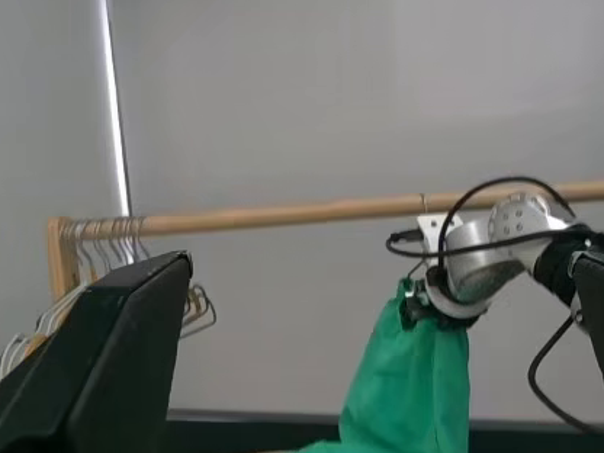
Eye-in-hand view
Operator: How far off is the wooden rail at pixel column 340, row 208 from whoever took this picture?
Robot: 75.9 centimetres
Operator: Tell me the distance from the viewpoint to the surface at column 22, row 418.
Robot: 6.1 centimetres
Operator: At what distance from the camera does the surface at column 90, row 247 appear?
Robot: 78.9 centimetres
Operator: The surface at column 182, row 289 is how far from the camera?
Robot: 10.3 centimetres
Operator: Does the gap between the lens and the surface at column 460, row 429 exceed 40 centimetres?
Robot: yes
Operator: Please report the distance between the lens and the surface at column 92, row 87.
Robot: 136.9 centimetres
